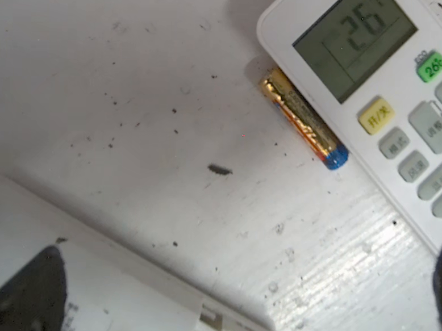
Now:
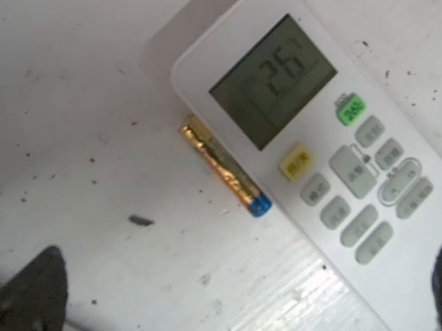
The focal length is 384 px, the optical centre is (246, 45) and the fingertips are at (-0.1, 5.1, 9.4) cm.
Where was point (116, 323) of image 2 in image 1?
[195, 264]
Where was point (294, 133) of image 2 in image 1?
[374, 87]
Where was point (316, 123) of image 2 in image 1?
[396, 79]
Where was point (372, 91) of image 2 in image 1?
out of view
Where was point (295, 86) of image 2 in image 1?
[375, 42]
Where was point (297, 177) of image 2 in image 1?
[377, 131]
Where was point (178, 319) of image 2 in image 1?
[253, 264]
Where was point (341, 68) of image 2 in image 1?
[422, 26]
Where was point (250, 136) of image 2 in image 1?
[331, 89]
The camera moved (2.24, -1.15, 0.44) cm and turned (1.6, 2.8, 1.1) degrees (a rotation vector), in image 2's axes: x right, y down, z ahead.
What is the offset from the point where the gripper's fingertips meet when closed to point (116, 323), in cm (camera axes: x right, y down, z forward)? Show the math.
In image 1: (195, 264)
Lens distortion: small
With the camera's turn undone = (195, 264) rotated by (-1.6, -2.8, -1.1) degrees = (179, 281)
Parallax in x = 179 − 116 = 63 px
Pixels from centre = 179 − 246 = -67 px
Depth = (focal length × move right − pixels from centre × move ahead) / parallax = (384 × 2.24 − (-67) × 0.44) / 63 = (860.16 − (-29.48)) / 63 = 889.64 / 63 = 14.1 cm
Right of the camera ≈ -4.8 cm
Down from the camera ≈ 9.6 cm
Offset = (right, down, depth) − fingertips = (-4.8, 9.6, 14.1) − (-0.1, 5.1, 9.4) = (-4.7, 4.5, 4.7) cm
If I closed now, would that point be between the fingertips? no
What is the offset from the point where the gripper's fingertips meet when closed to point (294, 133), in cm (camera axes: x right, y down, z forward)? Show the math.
In image 1: (374, 87)
Lens distortion: small
With the camera's turn undone = (374, 87) rotated by (-1.6, -2.8, -1.1) degrees = (355, 95)
Parallax in x = 355 − 294 = 61 px
Pixels from centre = 355 − 246 = 109 px
Depth = (focal length × move right − pixels from centre × move ahead) / parallax = (384 × 2.24 − 109 × 0.44) / 61 = (860.16 − 47.96) / 61 = 812.2 / 61 = 13.3 cm
Right of the camera ≈ 1.7 cm
Down from the camera ≈ 2.8 cm
Offset = (right, down, depth) − fingertips = (1.7, 2.8, 13.3) − (-0.1, 5.1, 9.4) = (1.8, -2.3, 3.9) cm
If I closed now, would that point be between the fingertips? no
